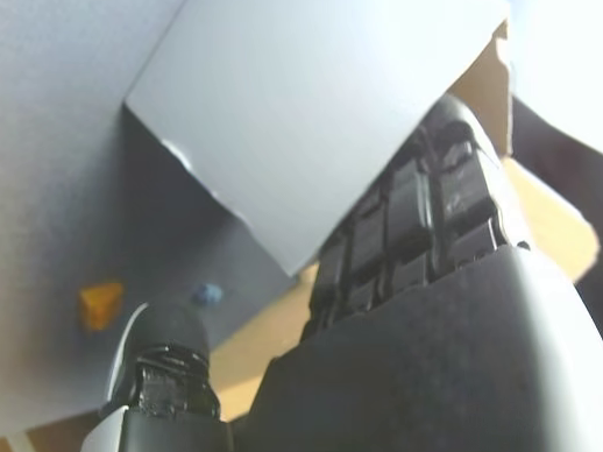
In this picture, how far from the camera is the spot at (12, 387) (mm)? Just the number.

345

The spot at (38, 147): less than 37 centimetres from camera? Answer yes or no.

Yes

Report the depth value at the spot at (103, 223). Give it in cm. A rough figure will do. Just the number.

30

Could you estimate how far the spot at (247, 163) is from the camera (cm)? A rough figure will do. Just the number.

19

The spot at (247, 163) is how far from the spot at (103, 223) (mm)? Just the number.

163

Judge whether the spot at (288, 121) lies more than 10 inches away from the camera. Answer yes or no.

No

